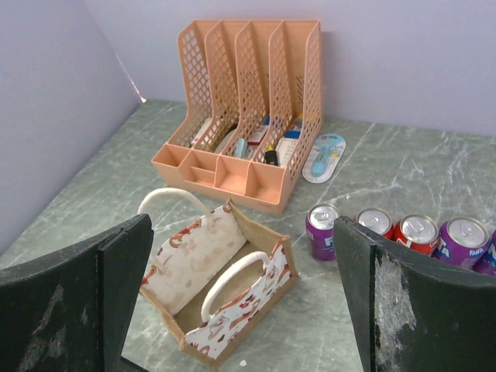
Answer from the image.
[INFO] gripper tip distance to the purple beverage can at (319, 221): 383 mm
